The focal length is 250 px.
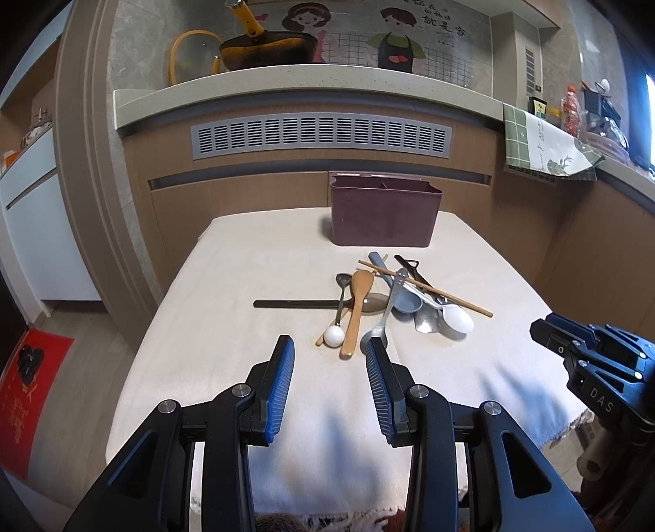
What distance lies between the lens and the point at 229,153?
18.55 inches

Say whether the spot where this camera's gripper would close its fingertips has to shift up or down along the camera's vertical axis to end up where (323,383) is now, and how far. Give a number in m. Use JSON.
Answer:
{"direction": "down", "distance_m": 0.065}

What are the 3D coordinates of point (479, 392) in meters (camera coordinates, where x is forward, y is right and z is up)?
(0.201, 0.152, -0.117)

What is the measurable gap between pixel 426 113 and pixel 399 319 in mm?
471

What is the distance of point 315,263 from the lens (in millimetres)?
384

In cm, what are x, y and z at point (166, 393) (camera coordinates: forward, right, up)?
(19.2, -16.1, -11.6)

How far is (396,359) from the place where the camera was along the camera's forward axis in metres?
0.242

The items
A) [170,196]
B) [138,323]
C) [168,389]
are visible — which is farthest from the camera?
[138,323]

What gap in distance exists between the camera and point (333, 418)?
191mm

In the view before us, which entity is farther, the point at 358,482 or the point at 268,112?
the point at 268,112

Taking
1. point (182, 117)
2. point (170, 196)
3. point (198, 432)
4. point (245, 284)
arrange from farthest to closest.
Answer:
point (170, 196) → point (182, 117) → point (245, 284) → point (198, 432)

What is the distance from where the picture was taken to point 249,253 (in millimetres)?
409

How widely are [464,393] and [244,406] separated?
0.724ft

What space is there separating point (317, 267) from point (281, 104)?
0.356 metres

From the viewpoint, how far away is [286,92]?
414 mm

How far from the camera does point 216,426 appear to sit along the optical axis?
5.8 cm

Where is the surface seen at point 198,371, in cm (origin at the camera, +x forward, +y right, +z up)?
(22.0, -13.3, -9.7)

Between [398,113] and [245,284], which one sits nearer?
[245,284]

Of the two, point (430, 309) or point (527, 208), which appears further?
point (527, 208)

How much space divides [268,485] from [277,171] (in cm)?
55.1

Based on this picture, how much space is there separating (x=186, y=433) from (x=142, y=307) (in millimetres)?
657

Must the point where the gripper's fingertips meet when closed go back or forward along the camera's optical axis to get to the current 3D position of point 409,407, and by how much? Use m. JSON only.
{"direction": "back", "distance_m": 0.058}

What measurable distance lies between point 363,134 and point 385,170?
10.0 centimetres

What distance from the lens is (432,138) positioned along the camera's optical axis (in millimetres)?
485

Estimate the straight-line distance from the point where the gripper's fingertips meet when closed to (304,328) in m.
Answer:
0.150

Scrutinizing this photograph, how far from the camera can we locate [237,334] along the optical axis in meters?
0.264

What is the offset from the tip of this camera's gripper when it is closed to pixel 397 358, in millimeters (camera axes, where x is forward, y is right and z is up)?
(113, 71, -50)
